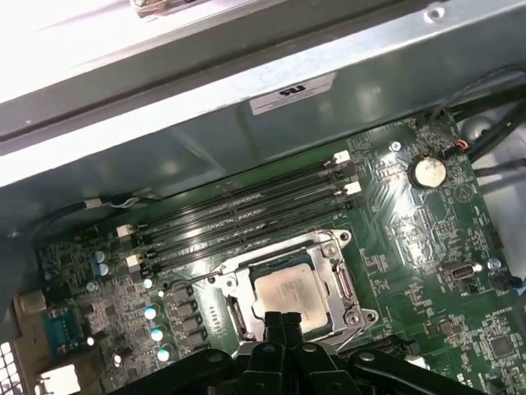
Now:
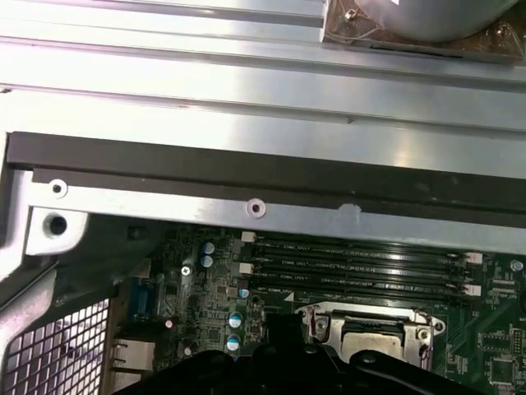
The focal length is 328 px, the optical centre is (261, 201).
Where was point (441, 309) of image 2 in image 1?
[341, 219]
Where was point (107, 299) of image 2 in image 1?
[6, 344]
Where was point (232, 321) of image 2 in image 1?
[146, 313]
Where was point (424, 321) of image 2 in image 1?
[327, 237]
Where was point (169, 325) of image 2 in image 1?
[91, 342]
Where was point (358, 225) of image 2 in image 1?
moved
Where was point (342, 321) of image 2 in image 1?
[247, 270]
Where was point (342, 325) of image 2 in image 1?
[248, 273]
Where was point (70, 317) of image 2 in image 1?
out of view
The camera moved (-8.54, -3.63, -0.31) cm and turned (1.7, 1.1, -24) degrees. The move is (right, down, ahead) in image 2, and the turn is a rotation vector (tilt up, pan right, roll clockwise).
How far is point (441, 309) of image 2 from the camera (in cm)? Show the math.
Match in image 1: (341, 219)
Lens distortion: small
Without the rotation = (341, 219) rotated by (-1.7, -1.1, 24) degrees = (319, 258)
Disparity in x = 319 - 441 = -122 px
Pixels from centre = 319 - 261 = 58 px
Depth = (focal length × move right - pixels from centre × move ahead) / disparity = (328 × (-8.54) - 58 × (-0.31)) / (-122) = (-2801.12 - (-17.98)) / (-122) = -2783.14 / (-122) = 22.8 cm
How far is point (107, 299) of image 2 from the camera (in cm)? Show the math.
Match in image 1: (6, 344)
Lens distortion: small
Without the rotation = (6, 344) rotated by (-1.7, -1.1, 24) degrees = (-46, 237)
Disparity in x = -46 - 107 = -153 px
Pixels from centre = -46 - 261 = -307 px
Depth = (focal length × move right - pixels from centre × move ahead) / disparity = (328 × (-8.54) - (-307) × (-0.31)) / (-153) = (-2801.12 - 95.17) / (-153) = -2896.29 / (-153) = 18.9 cm
